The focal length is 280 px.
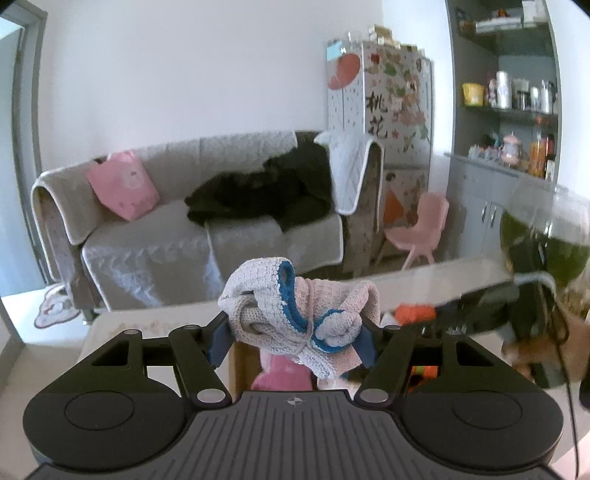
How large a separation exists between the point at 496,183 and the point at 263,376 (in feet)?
4.412

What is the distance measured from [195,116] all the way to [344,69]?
0.929 m

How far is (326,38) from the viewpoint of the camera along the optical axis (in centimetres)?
145.4

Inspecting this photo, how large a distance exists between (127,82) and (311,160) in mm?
1256

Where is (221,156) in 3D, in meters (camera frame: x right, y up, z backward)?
(-0.422, 0.547, -1.470)

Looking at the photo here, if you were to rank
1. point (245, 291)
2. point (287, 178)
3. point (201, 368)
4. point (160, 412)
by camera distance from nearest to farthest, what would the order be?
1. point (160, 412)
2. point (201, 368)
3. point (245, 291)
4. point (287, 178)

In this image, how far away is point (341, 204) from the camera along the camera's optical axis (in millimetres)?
1183

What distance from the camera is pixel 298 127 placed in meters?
1.660

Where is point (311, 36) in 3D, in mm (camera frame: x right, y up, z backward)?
(108, 1438, -1423)

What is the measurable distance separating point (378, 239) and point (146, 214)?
1.236 m

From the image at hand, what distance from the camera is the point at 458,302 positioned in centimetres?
31.7

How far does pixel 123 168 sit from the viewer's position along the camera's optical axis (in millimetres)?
1196

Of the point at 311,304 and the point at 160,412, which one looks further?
the point at 311,304

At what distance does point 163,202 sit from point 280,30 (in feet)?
4.357

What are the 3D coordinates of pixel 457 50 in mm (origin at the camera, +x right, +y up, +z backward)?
(903, 1124, -1021)

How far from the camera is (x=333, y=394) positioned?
0.061 m

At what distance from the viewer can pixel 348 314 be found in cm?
12.3

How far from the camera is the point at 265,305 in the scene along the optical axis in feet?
0.398

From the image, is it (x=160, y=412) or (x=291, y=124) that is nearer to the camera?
(x=160, y=412)

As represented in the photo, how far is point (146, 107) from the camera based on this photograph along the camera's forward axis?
1.327 meters

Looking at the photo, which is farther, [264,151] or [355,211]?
[264,151]

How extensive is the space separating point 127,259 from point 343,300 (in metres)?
1.119

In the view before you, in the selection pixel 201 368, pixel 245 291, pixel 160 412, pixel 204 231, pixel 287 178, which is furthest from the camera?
pixel 287 178
